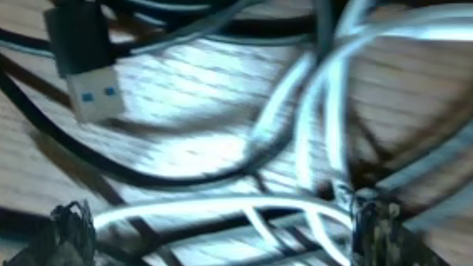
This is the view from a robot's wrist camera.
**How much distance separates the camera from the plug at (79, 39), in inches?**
5.3 inches.

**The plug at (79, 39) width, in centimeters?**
1.4 centimeters.

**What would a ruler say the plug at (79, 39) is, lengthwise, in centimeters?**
3.1 centimeters.

